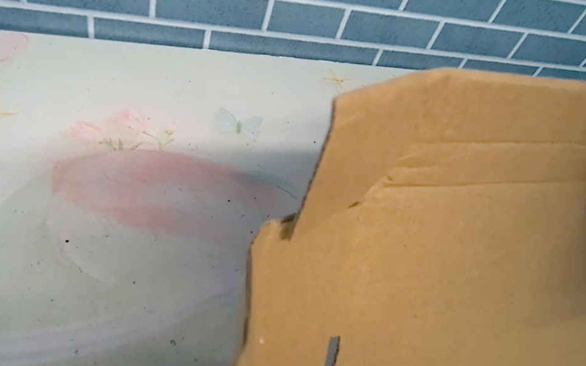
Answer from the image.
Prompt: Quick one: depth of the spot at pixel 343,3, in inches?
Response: 19.3 in.

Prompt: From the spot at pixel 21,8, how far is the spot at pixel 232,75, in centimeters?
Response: 22.6 cm.

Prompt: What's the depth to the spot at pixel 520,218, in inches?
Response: 5.6 in.

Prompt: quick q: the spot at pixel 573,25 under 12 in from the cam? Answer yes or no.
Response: No.

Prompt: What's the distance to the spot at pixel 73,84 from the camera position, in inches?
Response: 13.6 in.

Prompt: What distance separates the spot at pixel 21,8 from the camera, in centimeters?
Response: 39.1 cm.

